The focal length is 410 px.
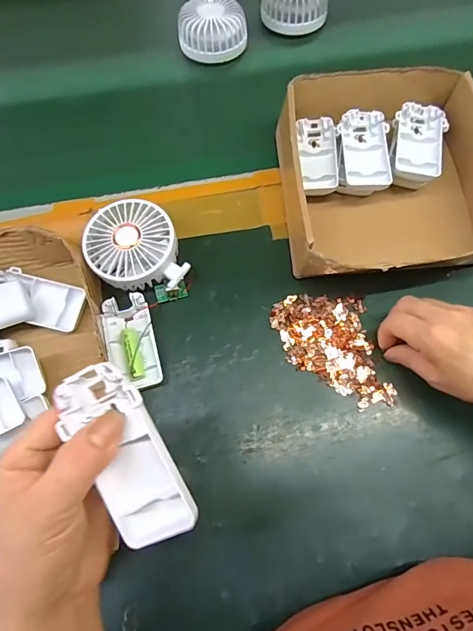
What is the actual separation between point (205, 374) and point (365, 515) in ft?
0.600

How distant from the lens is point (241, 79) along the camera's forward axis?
20.49 inches

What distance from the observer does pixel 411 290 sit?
1.330 ft

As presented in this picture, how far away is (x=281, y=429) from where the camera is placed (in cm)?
37.2

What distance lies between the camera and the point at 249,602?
0.328 metres

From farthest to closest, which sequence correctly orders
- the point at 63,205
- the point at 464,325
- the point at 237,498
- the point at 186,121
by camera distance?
the point at 186,121
the point at 63,205
the point at 237,498
the point at 464,325

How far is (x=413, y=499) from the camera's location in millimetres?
344

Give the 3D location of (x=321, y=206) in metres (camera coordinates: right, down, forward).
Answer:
(0.091, -0.116, 0.438)

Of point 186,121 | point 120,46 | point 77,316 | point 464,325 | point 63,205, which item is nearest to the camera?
point 464,325

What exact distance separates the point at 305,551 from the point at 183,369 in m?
0.186

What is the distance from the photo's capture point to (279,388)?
38.5cm

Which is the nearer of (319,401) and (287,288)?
(319,401)

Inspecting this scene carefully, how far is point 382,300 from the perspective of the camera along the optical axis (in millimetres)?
405

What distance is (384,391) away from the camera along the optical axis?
374 mm

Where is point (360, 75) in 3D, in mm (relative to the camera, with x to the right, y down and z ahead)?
(130, -251, 424)

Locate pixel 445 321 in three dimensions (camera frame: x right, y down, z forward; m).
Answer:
(0.165, 0.004, 0.319)

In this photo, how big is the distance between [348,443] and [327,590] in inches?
4.49

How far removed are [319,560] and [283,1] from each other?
0.621 meters

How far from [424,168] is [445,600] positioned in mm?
360

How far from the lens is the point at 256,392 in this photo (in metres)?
0.385

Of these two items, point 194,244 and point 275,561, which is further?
point 194,244

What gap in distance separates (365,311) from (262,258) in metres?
0.117

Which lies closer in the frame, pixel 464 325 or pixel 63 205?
pixel 464 325
